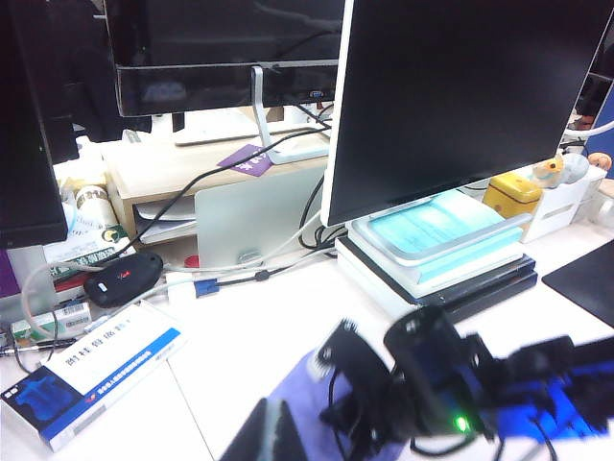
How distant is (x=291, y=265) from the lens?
0.764 meters

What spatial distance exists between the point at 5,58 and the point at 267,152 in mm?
511

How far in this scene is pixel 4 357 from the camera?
0.561 meters

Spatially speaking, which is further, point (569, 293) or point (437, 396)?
point (569, 293)

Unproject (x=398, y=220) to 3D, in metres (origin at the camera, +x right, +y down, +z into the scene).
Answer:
(0.142, -0.019, 0.743)

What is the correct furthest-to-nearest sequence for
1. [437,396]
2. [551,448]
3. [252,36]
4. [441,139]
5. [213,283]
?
[252,36]
[213,283]
[441,139]
[437,396]
[551,448]

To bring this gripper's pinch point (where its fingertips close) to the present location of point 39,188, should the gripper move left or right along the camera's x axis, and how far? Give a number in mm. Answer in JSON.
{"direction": "left", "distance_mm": 223}

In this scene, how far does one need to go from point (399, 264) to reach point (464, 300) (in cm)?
13.0

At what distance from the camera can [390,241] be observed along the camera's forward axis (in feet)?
2.243

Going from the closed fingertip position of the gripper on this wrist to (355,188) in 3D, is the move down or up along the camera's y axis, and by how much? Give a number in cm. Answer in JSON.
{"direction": "up", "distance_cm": 9.2}

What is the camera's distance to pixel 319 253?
79.6 centimetres

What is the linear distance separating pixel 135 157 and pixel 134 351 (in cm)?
36.6

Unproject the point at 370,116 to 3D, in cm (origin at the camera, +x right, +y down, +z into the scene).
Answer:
(6.3, -13.1, 49.8)

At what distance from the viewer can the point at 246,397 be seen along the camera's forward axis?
1.790 ft

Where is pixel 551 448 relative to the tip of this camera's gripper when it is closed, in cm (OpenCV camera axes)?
(18.1, 12.0, 22.4)

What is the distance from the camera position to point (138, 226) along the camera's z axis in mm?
685

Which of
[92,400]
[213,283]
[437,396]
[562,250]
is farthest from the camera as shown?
[562,250]

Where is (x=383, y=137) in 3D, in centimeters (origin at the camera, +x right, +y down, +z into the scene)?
(8.2, -11.4, 52.7)

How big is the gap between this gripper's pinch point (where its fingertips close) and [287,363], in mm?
521

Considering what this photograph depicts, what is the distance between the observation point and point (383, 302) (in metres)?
0.696

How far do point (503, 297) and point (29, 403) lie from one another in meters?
0.688

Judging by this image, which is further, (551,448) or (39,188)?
(39,188)

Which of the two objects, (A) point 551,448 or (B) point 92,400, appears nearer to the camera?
(A) point 551,448

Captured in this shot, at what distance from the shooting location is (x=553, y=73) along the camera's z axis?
2.161ft

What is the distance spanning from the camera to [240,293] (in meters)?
0.703

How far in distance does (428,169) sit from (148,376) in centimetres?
46.2

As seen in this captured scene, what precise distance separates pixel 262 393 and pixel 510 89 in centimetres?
53.6
